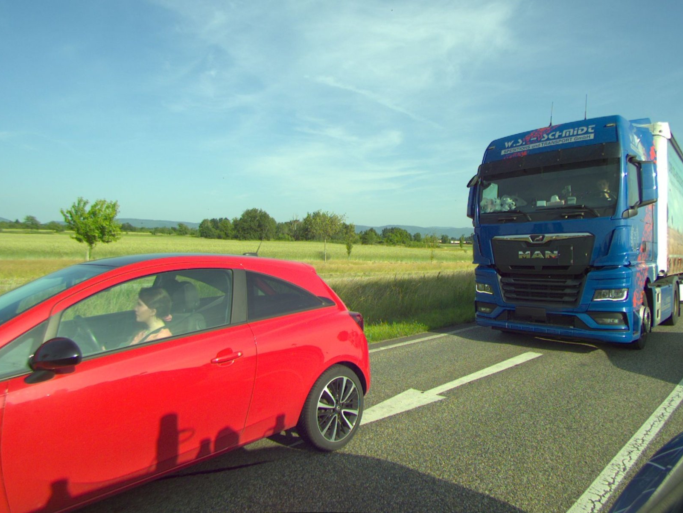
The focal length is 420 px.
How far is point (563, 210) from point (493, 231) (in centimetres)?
117

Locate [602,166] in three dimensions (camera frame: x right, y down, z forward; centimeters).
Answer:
(399, -132, 669)

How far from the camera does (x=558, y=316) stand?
279 inches

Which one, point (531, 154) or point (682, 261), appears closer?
point (531, 154)

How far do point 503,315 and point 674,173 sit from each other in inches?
189

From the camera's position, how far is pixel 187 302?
3856 mm

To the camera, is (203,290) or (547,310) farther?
(547,310)

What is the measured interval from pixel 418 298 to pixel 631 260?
7.47m

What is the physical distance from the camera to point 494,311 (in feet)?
25.2

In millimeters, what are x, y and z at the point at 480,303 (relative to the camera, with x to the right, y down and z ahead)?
(2558, 834, 8001)

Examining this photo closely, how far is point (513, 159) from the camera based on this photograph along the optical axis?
7.65 m

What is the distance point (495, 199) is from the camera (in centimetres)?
782

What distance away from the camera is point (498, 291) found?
7.59 meters

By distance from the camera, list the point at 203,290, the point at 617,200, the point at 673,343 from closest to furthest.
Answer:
the point at 203,290 → the point at 617,200 → the point at 673,343

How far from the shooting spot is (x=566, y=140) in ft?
23.2

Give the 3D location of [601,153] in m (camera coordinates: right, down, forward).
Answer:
(3.93, -1.50, 6.63)

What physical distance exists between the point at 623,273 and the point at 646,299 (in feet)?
4.26

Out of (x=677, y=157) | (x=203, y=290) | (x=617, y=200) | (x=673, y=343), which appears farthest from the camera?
(x=677, y=157)

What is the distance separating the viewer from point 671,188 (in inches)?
334

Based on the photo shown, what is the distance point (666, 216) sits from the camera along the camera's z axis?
8.38 meters

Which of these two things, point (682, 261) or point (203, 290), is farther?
point (682, 261)

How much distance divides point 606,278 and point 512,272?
144 centimetres

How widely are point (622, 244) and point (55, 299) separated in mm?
6993
